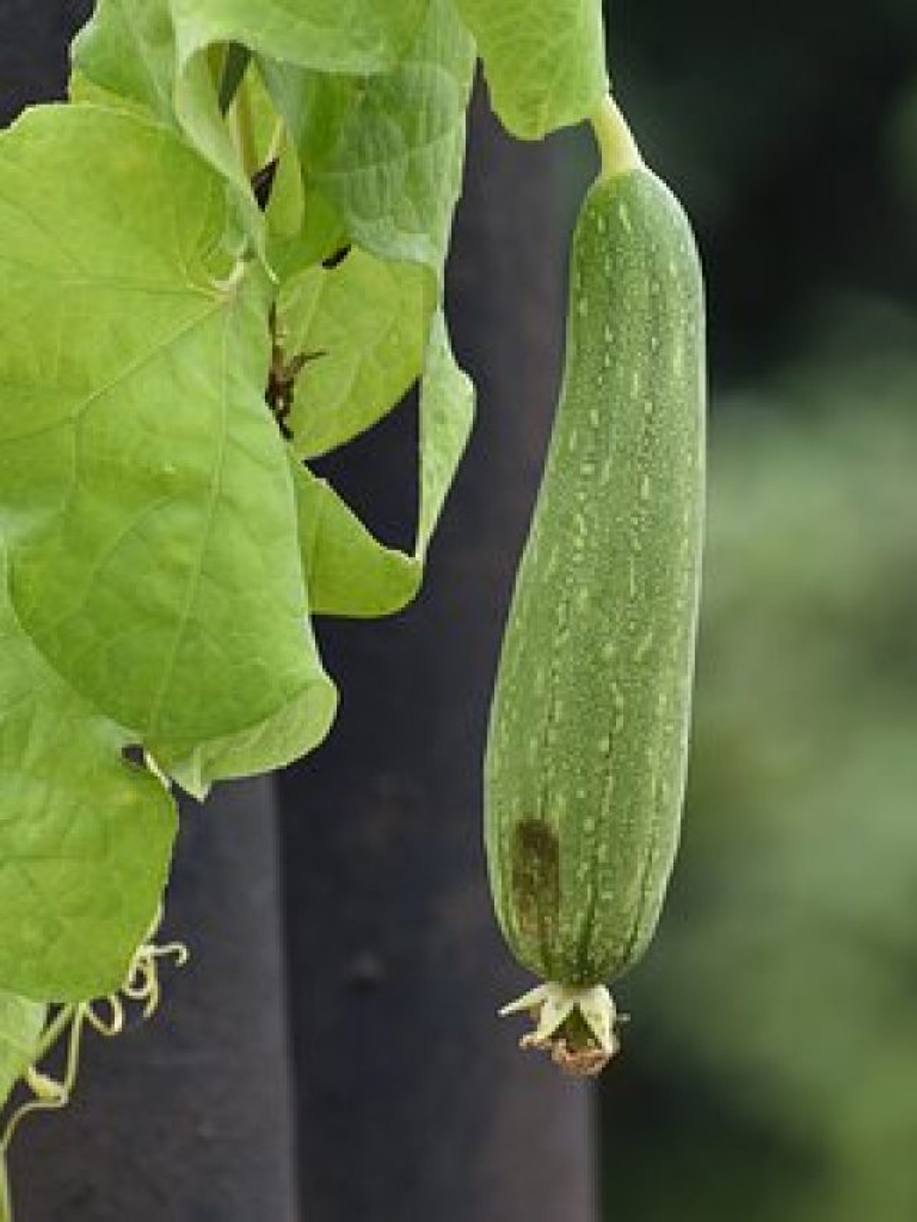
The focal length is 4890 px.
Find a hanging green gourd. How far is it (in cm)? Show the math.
Location: (606, 615)
Endpoints: (563, 1066), (613, 106)
Size in pixels = √((613 − 563)² + (1066 − 106)²) = 961 px
True size ≈ 20.0 cm
Depth = focal length × true size ÷ size in pixels = 4890 × 20.0 ÷ 961 = 101.8 cm
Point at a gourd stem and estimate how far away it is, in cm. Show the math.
Location: (613, 139)
Endpoints: (602, 99), (623, 172)
Size in pixels = √((623 − 602)² + (172 − 99)²) = 76 px
True size ≈ 1.6 cm
Depth = focal length × true size ÷ size in pixels = 4890 × 1.6 ÷ 76 = 102.9 cm
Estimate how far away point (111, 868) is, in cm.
98.0
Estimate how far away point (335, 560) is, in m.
1.02
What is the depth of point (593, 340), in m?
1.03
